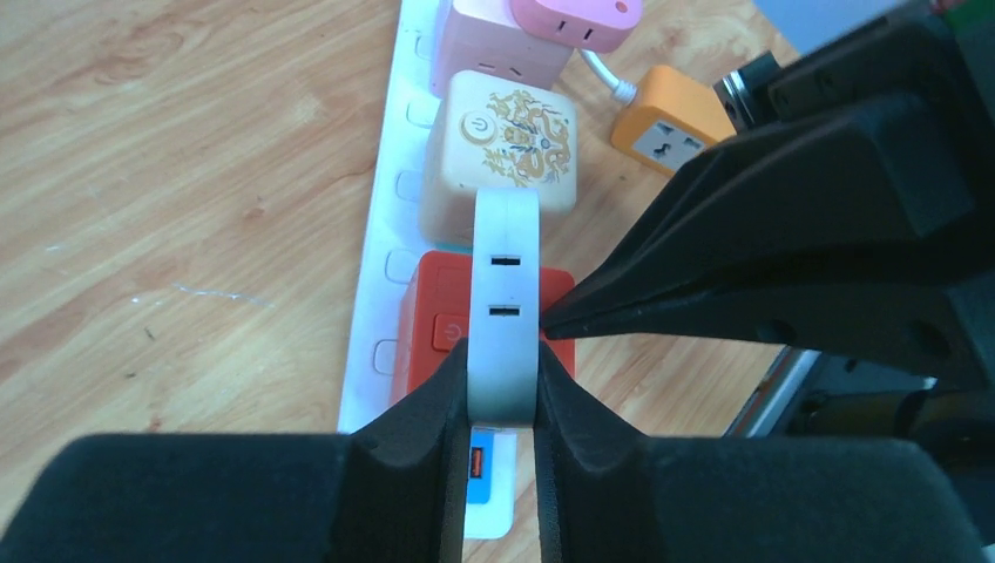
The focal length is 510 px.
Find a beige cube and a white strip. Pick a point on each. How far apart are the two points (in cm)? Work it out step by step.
Beige cube: pixel (502, 137), depth: about 19.8 cm
White strip: pixel (502, 363), depth: about 11.6 cm
Offset in the image plane: about 7.6 cm
Depth offset = 19.8 - 11.6 = 8.2 cm
Total distance = sqrt(offset in the image plane^2 + depth offset^2) = sqrt(7.6^2 + 8.2^2) = 11.2 cm
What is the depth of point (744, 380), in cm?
31.0
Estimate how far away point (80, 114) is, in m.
0.238
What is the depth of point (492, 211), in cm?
12.6
